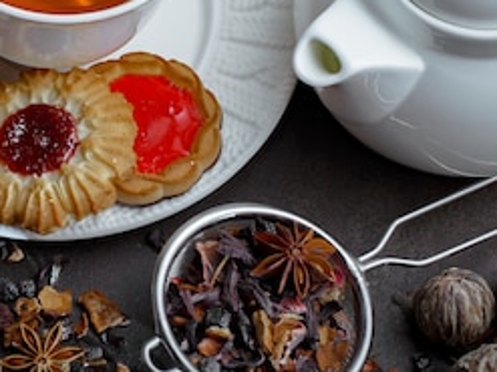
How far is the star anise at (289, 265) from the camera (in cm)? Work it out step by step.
Opposite edges: (250, 271), (337, 271)
Real span ~ 2.7 cm
Span in the image = 337 - 250 = 87 px
Focal length ~ 2040 px
Distance from the camera = focal length * real span / span in the image = 2040 * 2.7 / 87 = 63.3 cm
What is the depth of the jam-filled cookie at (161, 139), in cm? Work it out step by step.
Opposite edges: (143, 53), (143, 206)
Real span ~ 4.9 cm
Span in the image = 206 - 53 = 153 px
Distance from the camera = focal length * real span / span in the image = 2040 * 4.9 / 153 = 65.3 cm
